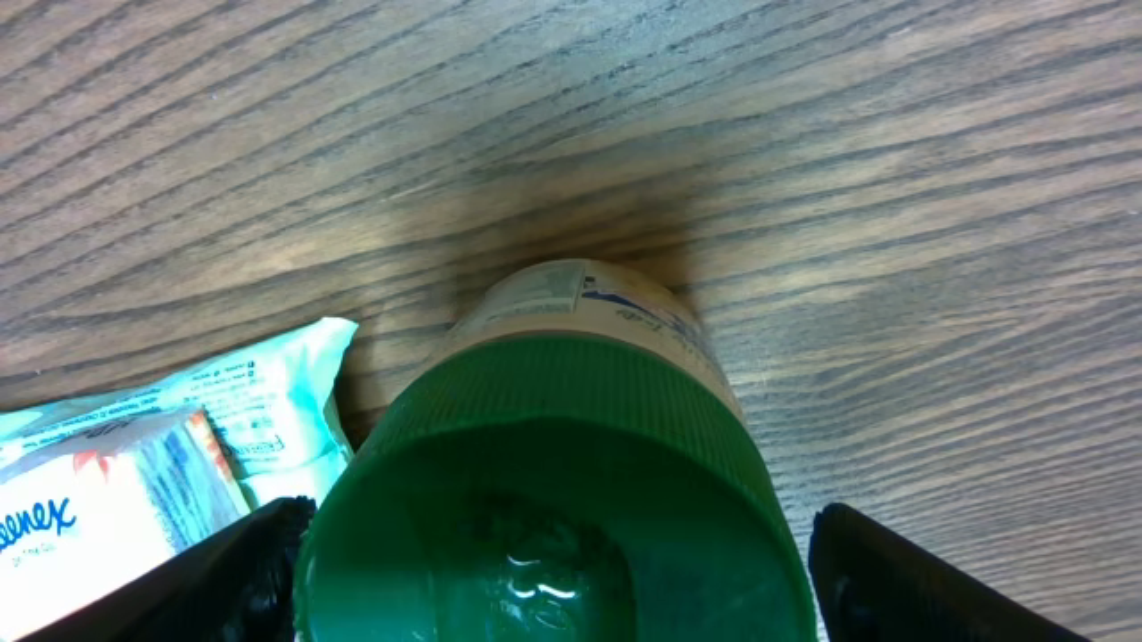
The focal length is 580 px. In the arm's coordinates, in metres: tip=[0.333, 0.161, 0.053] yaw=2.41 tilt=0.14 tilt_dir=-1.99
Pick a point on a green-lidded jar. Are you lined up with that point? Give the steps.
Green-lidded jar: at (548, 510)
Going straight down, the gripper lands at: (576, 386)
Gap right in the picture ~ -0.001 m
Gap up in the picture ~ 0.021 m (measured parallel to the ground, though from here the point appears below the landing spot)
Picture right, in the arm's axes = (cos(yaw), sin(yaw)) = (cos(2.41), sin(2.41)) = (-0.744, 0.668)
Picture up, in the arm's axes = (-sin(yaw), cos(yaw)) = (-0.668, -0.744)
Move = gap right * picture right + gap up * picture up = -0.001 * (-0.744, 0.668) + 0.021 * (-0.668, -0.744) = (-0.013, -0.016) m
Target = tip + move = (0.333, 0.161) + (-0.013, -0.016) = (0.320, 0.145) m
Length of the move = sqrt((-0.013)**2 + (-0.016)**2) = 0.021 m
Lined up (within 0.02 m)? 0.021 >= 0.02, so no
